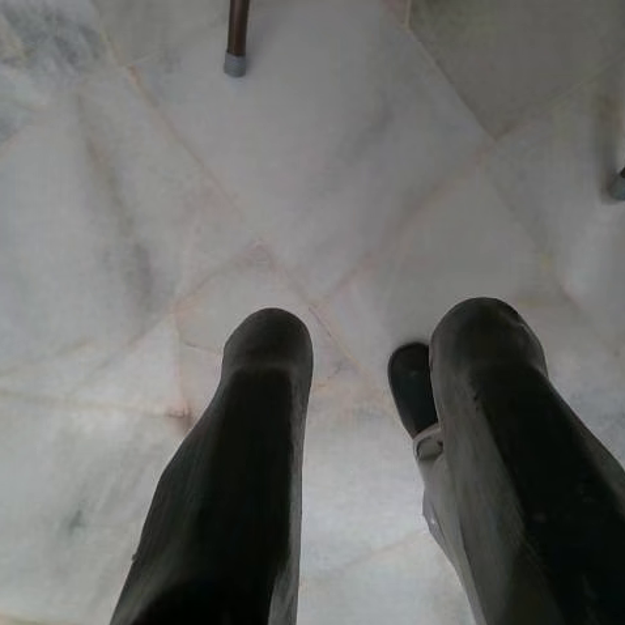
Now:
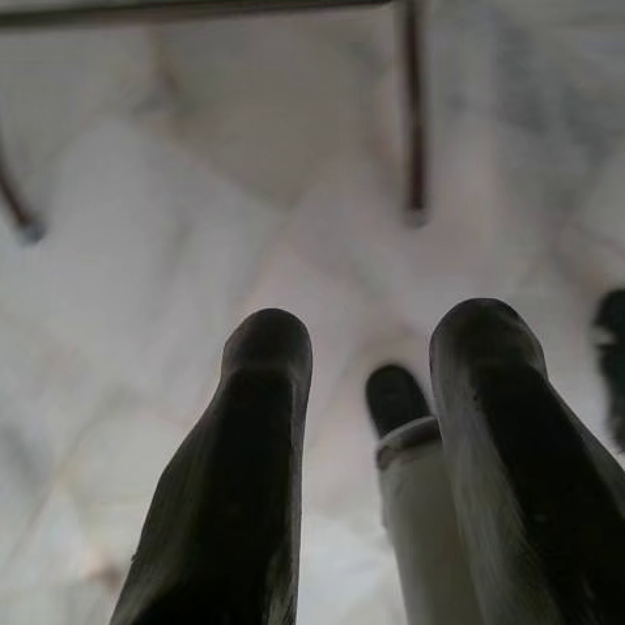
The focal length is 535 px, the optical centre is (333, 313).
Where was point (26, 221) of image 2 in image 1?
[236, 53]
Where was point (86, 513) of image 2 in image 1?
[186, 353]
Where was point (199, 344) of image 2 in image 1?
[356, 234]
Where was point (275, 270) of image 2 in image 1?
[458, 190]
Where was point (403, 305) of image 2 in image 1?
[568, 271]
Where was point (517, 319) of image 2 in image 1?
on the gripper
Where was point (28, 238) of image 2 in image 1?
[229, 70]
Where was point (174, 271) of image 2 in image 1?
[359, 154]
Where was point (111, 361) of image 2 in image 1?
[265, 219]
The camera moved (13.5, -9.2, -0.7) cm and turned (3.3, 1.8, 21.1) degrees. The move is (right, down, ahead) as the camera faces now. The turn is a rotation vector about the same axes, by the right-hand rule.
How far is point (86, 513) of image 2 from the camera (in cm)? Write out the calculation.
Match in image 1: (186, 353)
Lens distortion: small
Without the rotation = (186, 353) rotated by (-3.3, -1.8, -21.1) degrees = (197, 438)
Disparity in x = 197 - 86 = 111 px
Pixels from centre = 197 - 333 = -136 px
Depth = (focal length · move right - pixels from centre · move ahead) / disparity = (535 · 13.5 - (-136) · (-0.7)) / 111 = (7222.5 - 95.2) / 111 = 7127.3 / 111 = 64.2 cm
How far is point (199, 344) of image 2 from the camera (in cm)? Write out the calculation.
Match in image 1: (356, 234)
Lens distortion: small
Without the rotation = (356, 234) rotated by (-3.3, -1.8, -21.1) degrees = (315, 265)
Disparity in x = 315 - 199 = 116 px
Pixels from centre = 315 - 333 = -18 px
Depth = (focal length · move right - pixels from centre · move ahead) / disparity = (535 · 13.5 - (-18) · (-0.7)) / 116 = (7222.5 - 12.6) / 116 = 7209.9 / 116 = 62.2 cm
